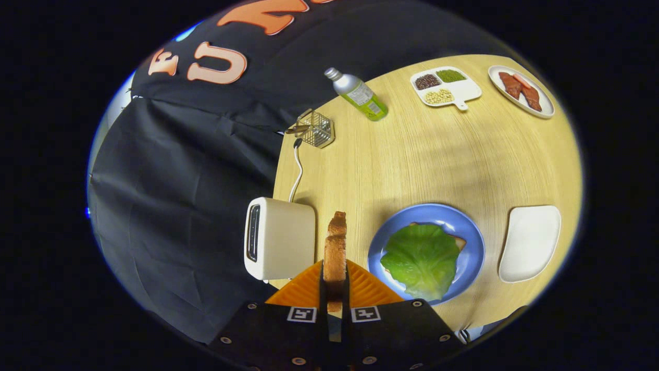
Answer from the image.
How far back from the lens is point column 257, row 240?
It's about 341 millimetres away.
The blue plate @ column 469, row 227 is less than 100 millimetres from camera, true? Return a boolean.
False
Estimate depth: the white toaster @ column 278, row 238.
Around 350 millimetres.
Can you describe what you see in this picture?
My gripper is holding a piece of toasted-looking bread over a light wooden table with a white toaster, a blue plate with a green leaf on it, a bottle, a divided dish and other dishes, with black cloth and large letters beyond.
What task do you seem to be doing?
Making a sandwich
